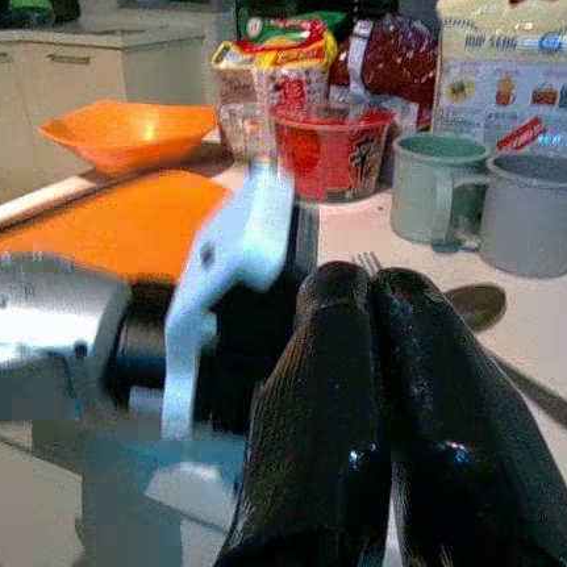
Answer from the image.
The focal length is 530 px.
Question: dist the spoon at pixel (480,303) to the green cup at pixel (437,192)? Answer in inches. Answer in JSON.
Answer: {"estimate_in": 3.8}

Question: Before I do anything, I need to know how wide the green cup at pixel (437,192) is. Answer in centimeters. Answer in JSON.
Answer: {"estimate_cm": 7.7}

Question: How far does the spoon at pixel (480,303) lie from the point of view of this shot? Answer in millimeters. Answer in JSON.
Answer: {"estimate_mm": 357}

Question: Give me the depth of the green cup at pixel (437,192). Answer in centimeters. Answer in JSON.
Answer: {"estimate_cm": 40.9}

